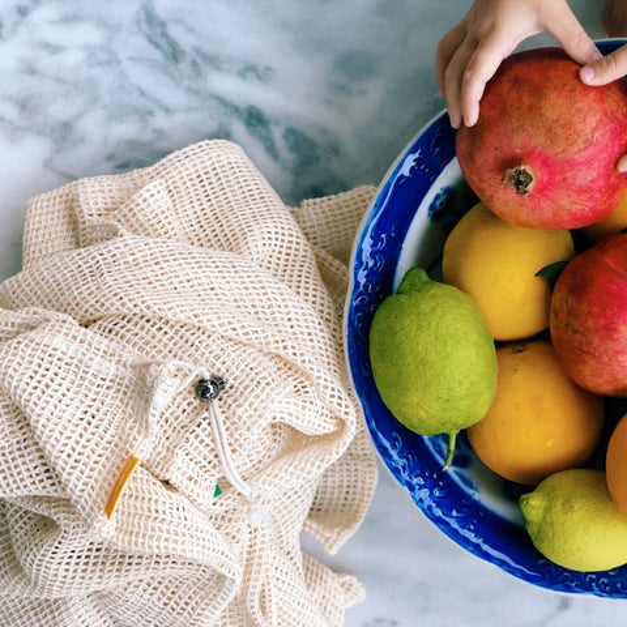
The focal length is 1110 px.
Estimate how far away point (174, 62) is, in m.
0.749
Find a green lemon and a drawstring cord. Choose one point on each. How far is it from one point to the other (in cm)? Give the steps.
Green lemon: pixel (433, 357), depth ≈ 59.0 cm
Drawstring cord: pixel (216, 422), depth ≈ 62.8 cm
Difference in the image plane ≈ 12.4 cm
Depth difference = 62.8 - 59.0 = 3.8 cm
Distance = √(difference in the image plane² + depth difference²) = √(12.4² + 3.8²) = 13.0 cm
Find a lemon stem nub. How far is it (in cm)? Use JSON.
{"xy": [450, 450], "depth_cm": 63.2}
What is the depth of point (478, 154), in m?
0.581
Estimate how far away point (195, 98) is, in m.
0.749
